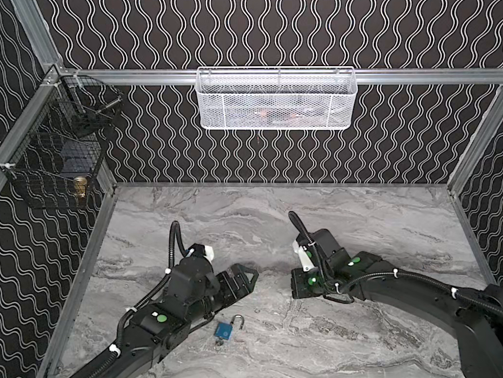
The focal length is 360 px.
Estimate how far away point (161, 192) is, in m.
1.20
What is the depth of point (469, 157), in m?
1.14
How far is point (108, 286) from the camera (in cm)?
98.9
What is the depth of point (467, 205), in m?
1.19
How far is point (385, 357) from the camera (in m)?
0.87
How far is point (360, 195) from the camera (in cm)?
120.2
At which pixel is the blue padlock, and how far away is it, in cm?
(223, 331), 90.2 cm
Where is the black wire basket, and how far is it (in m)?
(56, 163), 0.945 m
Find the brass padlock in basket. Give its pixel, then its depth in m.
(80, 182), 0.822 m
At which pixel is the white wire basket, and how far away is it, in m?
(322, 101), 0.958 m
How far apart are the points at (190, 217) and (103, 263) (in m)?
0.28
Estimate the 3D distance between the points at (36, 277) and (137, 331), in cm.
46.1
